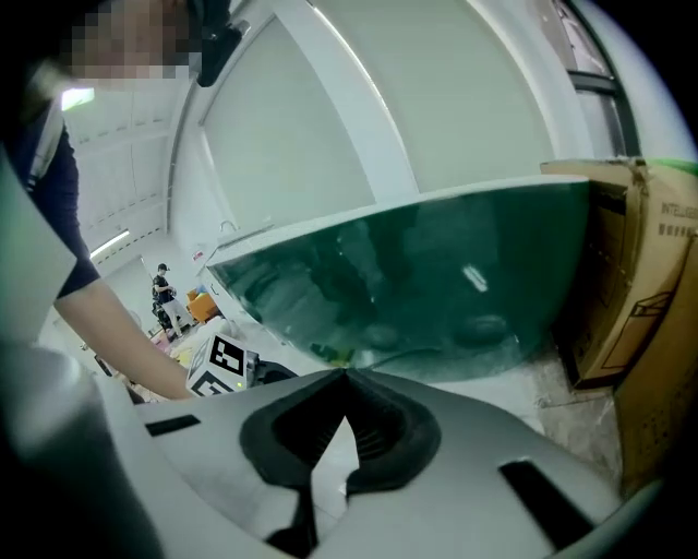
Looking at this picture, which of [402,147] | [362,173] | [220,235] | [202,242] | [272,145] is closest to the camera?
[402,147]

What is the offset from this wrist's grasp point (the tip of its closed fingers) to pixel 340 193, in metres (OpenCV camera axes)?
(-0.045, -0.618, 0.850)

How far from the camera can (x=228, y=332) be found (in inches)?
41.59

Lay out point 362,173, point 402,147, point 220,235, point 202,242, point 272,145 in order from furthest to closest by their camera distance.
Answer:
point 202,242
point 220,235
point 272,145
point 362,173
point 402,147

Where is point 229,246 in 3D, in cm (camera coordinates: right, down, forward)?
(-73.5, -23.3, 87.3)

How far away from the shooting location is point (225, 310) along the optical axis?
123.0cm

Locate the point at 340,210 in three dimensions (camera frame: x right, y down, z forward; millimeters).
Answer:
(-54, -481, 1019)

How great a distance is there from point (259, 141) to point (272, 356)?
61.38 inches

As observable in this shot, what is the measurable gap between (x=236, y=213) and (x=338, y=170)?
1295 millimetres

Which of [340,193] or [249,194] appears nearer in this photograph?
[340,193]

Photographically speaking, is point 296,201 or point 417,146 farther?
point 296,201

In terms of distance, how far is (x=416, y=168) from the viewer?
710mm

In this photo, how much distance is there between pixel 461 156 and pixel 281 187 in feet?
3.871

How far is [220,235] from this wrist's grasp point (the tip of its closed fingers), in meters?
2.211

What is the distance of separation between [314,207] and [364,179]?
41.0 centimetres

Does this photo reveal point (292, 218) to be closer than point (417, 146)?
No

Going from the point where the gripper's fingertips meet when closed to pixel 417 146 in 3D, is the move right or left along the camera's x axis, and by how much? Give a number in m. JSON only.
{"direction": "right", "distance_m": 0.347}

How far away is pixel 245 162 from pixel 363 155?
1148 mm

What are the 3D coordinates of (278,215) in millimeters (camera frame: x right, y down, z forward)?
(-586, -569, 1255)

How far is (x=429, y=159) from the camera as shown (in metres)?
0.661

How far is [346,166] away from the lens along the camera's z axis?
85.2cm

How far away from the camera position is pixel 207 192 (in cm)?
133.9

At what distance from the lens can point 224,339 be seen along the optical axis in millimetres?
203

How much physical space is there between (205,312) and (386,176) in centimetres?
258.5

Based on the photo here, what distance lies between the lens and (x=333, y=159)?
2.813 ft

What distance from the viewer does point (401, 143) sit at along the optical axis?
637mm
